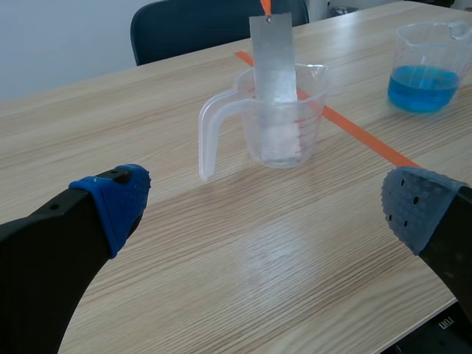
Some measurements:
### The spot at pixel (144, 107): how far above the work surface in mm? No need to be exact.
0 mm

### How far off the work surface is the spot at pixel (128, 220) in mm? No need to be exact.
135 mm

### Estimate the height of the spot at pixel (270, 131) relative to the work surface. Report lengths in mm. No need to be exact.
52 mm

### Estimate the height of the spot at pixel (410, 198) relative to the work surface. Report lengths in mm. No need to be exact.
139 mm

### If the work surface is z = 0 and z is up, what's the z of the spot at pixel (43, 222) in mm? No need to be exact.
162 mm

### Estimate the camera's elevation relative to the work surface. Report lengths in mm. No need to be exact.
210 mm

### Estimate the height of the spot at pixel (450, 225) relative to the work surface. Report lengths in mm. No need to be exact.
143 mm

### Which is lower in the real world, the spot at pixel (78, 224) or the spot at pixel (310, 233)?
the spot at pixel (310, 233)

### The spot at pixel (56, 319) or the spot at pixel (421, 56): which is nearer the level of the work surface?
the spot at pixel (421, 56)

